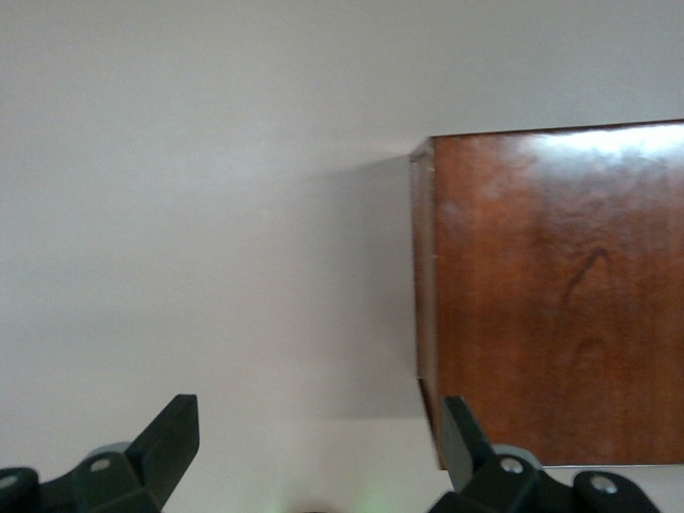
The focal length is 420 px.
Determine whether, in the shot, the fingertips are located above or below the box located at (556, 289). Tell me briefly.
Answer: In the shot, the fingertips are below the box located at (556, 289).
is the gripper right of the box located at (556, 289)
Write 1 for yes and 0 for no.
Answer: 0
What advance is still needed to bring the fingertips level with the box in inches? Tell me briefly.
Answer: Something like 9.3 inches.
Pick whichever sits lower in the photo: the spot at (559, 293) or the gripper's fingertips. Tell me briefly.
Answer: In the photo, the gripper's fingertips appear lower than the spot at (559, 293).
